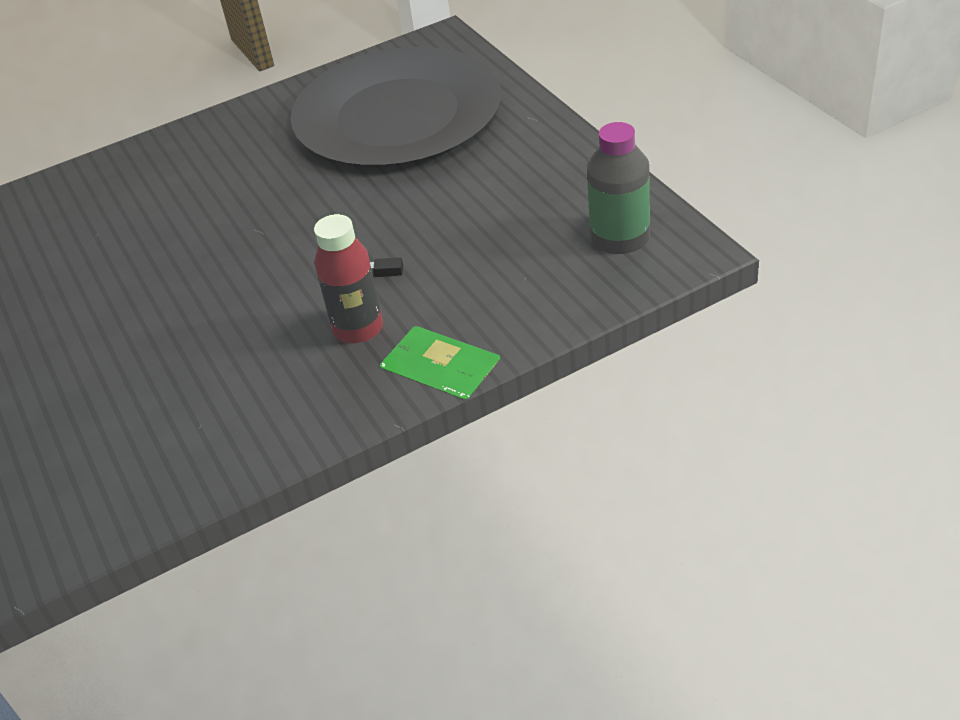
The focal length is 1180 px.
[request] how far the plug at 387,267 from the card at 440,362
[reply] Approximately 0.125 m
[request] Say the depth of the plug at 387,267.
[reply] Approximately 1.040 m
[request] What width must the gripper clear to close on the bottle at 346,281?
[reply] Approximately 0.042 m
